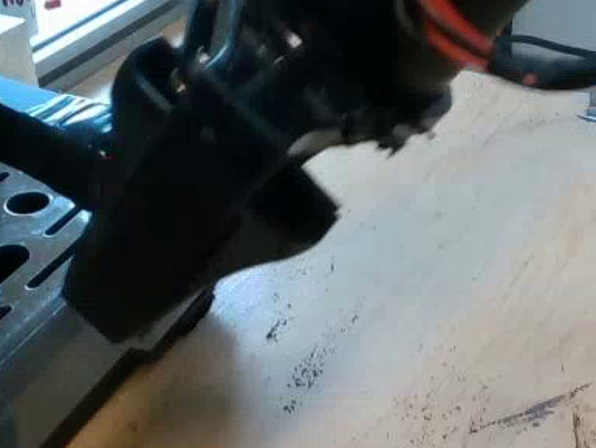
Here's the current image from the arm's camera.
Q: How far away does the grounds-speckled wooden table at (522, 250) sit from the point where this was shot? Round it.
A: ~19 inches.
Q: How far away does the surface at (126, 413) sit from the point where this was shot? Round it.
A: ~15 inches.
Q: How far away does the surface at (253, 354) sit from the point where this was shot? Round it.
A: ~17 inches.
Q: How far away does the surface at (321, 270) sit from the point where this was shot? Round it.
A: ~19 inches.
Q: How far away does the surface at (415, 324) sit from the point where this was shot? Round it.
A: ~17 inches.
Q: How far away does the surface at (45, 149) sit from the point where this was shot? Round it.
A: ~11 inches.
